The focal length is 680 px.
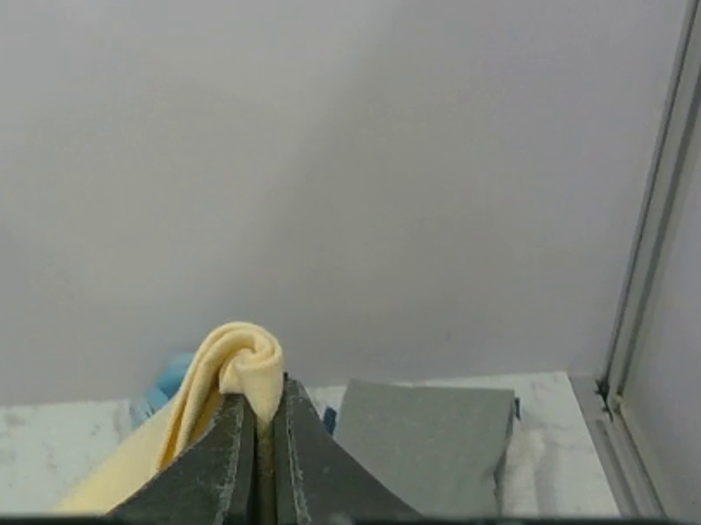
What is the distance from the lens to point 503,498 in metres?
0.677

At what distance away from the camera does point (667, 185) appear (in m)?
0.741

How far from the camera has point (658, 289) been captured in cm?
80.3

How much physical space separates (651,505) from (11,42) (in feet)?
2.779

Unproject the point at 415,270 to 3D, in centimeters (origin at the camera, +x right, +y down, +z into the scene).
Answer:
(7.5, 1.0, 81.7)

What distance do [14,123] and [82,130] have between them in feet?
0.235

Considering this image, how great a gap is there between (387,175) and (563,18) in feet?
0.722

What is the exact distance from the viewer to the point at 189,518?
2.90 inches

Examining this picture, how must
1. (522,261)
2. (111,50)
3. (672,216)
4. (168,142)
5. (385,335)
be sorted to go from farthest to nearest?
(385,335) > (522,261) > (672,216) > (168,142) > (111,50)

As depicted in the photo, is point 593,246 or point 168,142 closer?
point 168,142

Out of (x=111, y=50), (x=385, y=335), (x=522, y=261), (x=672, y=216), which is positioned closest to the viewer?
(x=111, y=50)

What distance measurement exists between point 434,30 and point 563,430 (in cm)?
50.2

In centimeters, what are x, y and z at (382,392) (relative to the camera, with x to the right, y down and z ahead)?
(3.6, 15.1, 78.4)

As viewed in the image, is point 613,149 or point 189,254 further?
point 189,254

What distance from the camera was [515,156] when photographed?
28.84 inches

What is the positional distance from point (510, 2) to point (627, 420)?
0.541 m

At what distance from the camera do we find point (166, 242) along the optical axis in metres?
0.777

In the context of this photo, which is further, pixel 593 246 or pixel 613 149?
pixel 593 246

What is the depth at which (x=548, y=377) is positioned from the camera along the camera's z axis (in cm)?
92.1

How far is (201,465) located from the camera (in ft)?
0.306

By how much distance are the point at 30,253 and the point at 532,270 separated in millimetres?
601

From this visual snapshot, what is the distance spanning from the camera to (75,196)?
0.735 metres

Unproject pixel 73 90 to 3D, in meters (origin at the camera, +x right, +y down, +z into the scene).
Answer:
(-0.279, -0.174, 0.663)
